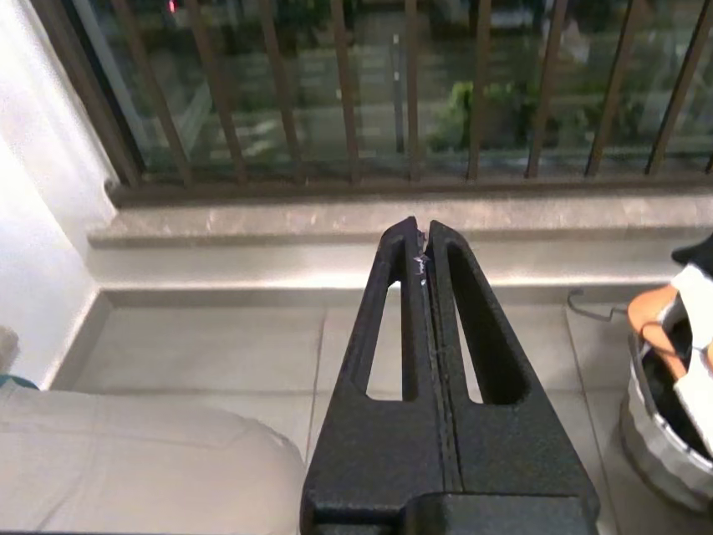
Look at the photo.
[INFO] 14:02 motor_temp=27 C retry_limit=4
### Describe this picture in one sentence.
A black gripper points toward a barred window over a tiled floor, with a pale cushion-like shape on the left and a container holding some items on the right.

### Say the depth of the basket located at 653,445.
about 83.4 centimetres

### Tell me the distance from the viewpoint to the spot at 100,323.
about 138.0 centimetres

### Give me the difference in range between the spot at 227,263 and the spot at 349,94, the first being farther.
about 25.8 centimetres

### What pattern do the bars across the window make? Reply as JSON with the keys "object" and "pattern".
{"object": "window bars", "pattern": "evenly spaced upright stripes"}

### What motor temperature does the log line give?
27 C

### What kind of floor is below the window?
A light tiled floor

